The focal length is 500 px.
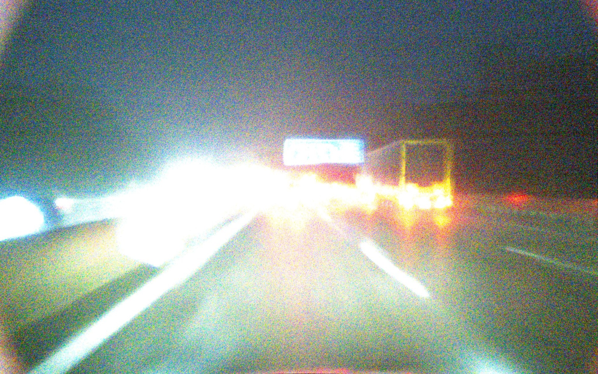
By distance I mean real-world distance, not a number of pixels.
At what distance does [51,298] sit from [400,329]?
4106 mm

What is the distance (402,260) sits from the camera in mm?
9923

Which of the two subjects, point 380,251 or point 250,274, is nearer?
point 250,274

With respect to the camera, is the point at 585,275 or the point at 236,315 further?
the point at 585,275

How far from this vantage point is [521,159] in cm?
4652

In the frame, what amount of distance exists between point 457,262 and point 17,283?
25.4ft

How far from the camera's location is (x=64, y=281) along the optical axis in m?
6.52

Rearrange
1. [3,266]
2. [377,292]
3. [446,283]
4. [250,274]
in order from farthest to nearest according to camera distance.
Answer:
[250,274], [446,283], [377,292], [3,266]

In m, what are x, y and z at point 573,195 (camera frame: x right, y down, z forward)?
(16.64, 0.66, 31.01)

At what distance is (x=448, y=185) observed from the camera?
85.7ft

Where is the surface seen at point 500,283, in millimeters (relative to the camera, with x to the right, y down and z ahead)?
(3159, 1514, 8071)

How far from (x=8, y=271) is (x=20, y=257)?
0.33 meters

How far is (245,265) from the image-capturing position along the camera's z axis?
9.44m

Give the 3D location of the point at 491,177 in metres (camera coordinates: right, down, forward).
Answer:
(18.26, -0.61, 49.12)

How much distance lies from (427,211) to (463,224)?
1906 millimetres

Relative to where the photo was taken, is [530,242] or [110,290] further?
[530,242]

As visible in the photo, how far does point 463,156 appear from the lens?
26.0m

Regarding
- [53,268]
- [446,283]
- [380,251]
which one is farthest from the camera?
[380,251]

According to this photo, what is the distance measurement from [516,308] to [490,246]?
7.19 m

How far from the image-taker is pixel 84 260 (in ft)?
24.1

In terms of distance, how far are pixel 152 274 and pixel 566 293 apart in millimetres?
6497

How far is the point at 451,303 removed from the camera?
21.7 ft

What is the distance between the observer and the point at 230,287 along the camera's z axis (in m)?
7.62
